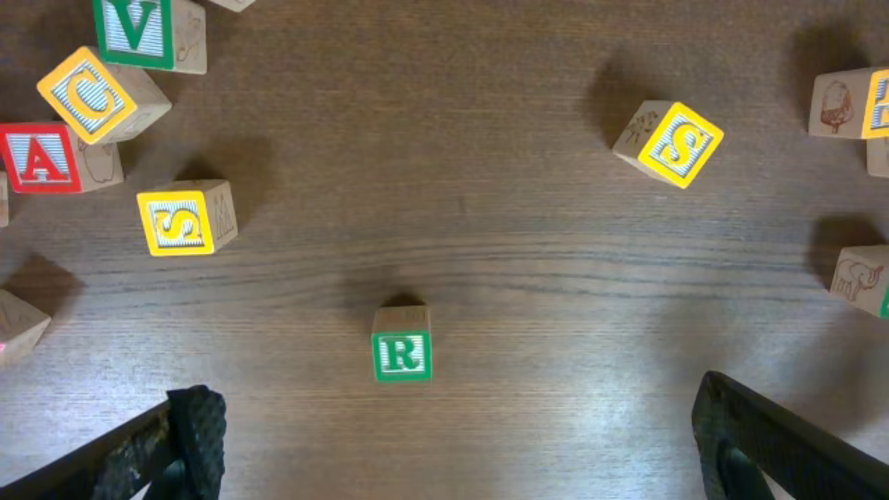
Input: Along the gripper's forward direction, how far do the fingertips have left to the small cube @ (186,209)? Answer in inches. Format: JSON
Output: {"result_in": 4.8}
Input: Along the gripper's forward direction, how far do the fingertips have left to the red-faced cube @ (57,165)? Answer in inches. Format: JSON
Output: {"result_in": 4.8}
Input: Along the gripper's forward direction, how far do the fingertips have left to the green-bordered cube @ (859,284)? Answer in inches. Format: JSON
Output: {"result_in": 5.8}
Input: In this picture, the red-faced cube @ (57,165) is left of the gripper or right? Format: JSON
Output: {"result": "left"}
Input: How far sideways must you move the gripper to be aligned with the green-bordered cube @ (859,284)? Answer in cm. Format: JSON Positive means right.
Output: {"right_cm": 23.2}
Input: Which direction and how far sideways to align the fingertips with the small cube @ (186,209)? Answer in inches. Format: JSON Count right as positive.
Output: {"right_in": -4.7}
